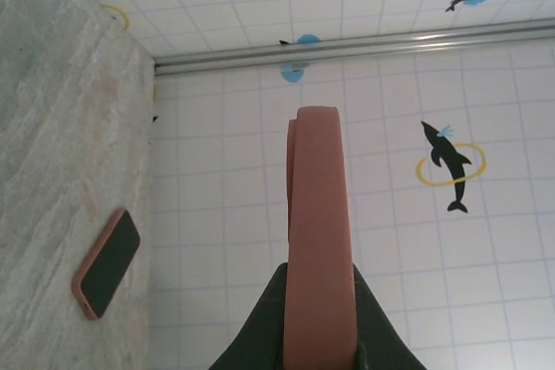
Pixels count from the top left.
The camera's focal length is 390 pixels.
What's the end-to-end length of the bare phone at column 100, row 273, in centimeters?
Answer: 14.6 cm, roughly.
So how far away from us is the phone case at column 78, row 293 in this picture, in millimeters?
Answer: Approximately 465 mm.
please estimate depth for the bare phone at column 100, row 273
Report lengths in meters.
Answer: The depth is 0.503 m.
